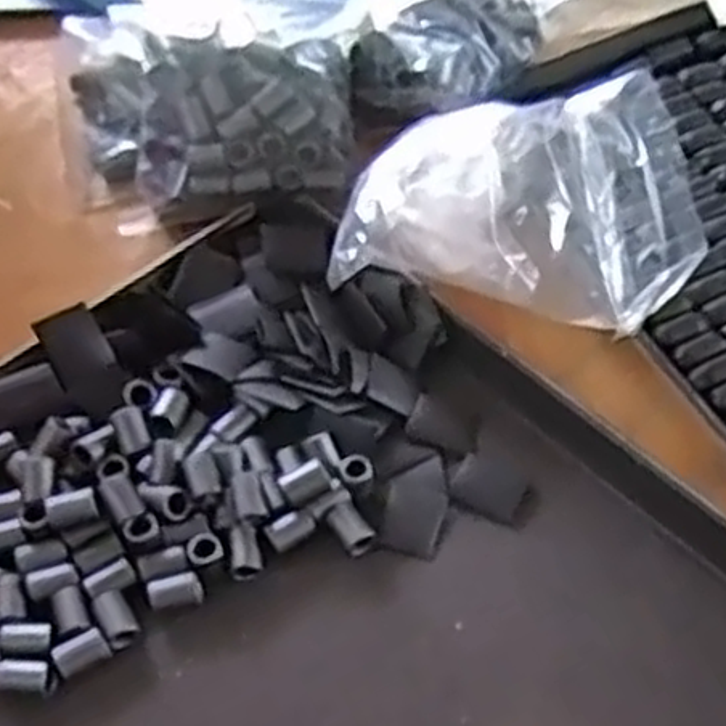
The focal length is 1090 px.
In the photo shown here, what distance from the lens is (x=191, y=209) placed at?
1.981 ft

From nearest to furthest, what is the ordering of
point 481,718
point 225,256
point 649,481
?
point 481,718
point 649,481
point 225,256

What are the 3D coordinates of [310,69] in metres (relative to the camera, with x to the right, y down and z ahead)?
(-0.024, -0.148, 0.581)

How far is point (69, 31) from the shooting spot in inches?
26.26

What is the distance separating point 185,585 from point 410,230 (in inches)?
7.66

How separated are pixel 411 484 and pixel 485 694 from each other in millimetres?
105

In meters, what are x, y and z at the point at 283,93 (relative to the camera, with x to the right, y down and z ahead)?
(-0.038, -0.134, 0.571)

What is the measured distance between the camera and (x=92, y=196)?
63.2 cm

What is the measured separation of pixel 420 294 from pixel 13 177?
0.25 metres

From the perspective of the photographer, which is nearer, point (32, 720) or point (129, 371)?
point (32, 720)

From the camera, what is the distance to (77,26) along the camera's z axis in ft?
2.20

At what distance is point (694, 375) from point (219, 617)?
247 mm

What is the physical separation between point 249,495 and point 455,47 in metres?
0.26

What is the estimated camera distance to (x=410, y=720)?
1.423 feet

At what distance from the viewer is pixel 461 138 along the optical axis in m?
0.53

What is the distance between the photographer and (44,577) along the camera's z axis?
0.47 metres

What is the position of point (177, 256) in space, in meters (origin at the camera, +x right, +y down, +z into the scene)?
(-0.089, -0.051, 0.561)

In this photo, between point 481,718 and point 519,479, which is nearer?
point 481,718

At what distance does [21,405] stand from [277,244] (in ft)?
0.47

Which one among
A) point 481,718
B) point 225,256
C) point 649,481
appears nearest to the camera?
point 481,718

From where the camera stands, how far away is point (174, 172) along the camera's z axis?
0.58m

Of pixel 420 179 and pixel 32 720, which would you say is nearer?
pixel 32 720

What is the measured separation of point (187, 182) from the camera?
57.9 centimetres
